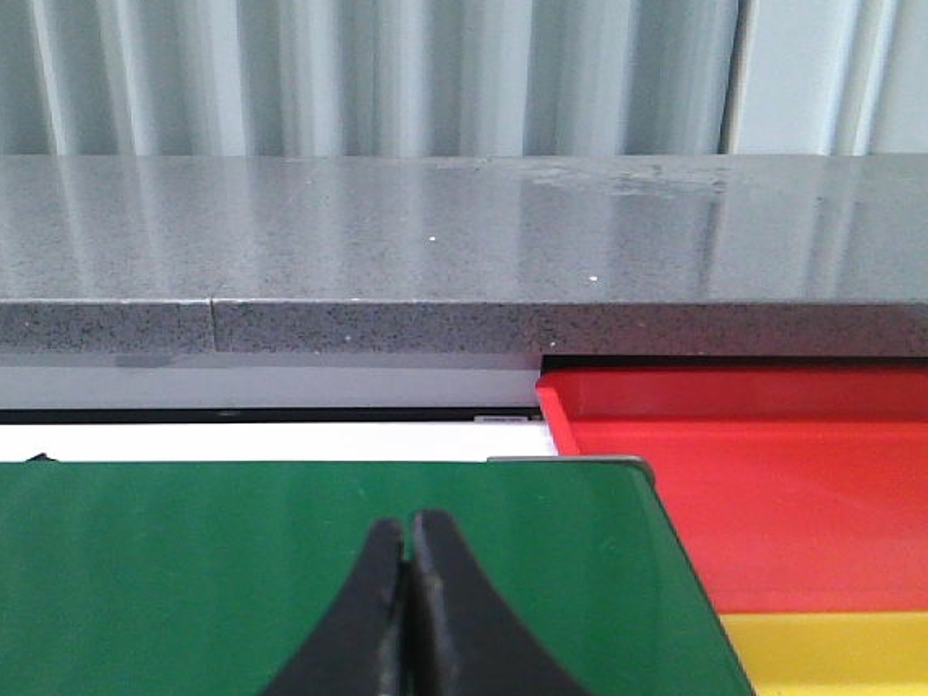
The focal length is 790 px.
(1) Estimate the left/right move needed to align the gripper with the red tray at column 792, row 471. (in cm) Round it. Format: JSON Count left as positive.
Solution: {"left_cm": -24}
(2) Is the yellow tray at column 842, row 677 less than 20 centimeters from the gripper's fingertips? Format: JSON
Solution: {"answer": false}
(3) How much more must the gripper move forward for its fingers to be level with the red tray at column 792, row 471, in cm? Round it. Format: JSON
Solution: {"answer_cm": 33}
